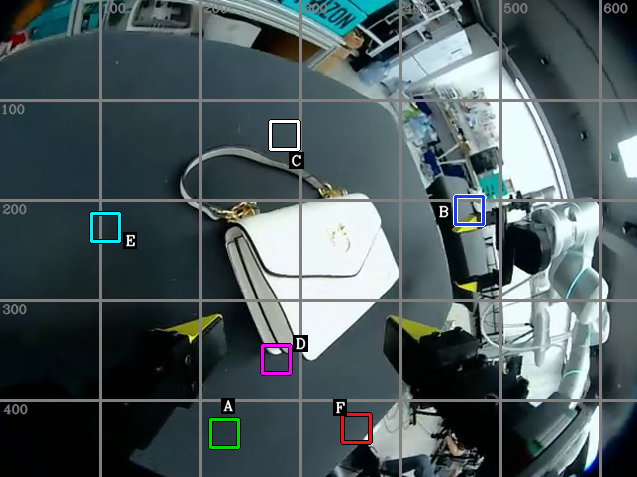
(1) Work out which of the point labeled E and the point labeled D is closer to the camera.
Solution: point labeled E
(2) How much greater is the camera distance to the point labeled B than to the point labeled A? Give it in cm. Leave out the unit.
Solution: 117.9
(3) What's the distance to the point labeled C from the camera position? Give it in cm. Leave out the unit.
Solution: 31.7
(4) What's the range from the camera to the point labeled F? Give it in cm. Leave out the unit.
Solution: 27.1
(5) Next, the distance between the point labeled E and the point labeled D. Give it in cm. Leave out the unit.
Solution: 21.5
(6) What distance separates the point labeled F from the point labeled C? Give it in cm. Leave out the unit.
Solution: 46.1
